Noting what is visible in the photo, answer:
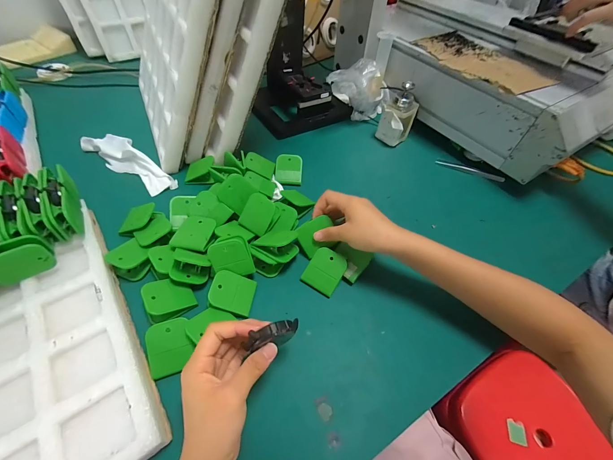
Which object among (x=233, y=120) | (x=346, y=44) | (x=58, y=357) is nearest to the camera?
(x=58, y=357)

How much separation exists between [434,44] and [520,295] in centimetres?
50.6

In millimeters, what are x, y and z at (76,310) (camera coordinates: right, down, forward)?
(-265, 93, 311)

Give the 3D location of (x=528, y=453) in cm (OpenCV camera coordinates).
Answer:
(40.4, 40.7, 49.5)

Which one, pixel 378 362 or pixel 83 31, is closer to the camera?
pixel 378 362

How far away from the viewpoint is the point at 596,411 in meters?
0.24

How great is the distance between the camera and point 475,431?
504 millimetres

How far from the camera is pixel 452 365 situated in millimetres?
326

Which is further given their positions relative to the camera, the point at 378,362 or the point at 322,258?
the point at 322,258

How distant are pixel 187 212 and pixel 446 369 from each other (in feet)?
1.32

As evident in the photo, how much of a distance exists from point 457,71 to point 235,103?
15.15 inches

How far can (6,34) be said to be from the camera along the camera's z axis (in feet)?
2.51

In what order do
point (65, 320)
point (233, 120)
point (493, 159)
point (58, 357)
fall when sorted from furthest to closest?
point (493, 159), point (233, 120), point (65, 320), point (58, 357)

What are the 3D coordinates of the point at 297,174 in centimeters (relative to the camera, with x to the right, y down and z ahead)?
(-1.8, -9.8, 48.3)

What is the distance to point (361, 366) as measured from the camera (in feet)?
1.02

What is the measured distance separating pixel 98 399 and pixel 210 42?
433 mm

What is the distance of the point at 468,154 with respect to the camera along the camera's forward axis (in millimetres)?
560

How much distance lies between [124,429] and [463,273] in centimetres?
37.3

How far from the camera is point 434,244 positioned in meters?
0.31

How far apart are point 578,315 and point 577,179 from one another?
340mm

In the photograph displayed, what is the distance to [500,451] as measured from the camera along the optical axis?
0.49m

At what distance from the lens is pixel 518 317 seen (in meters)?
0.29
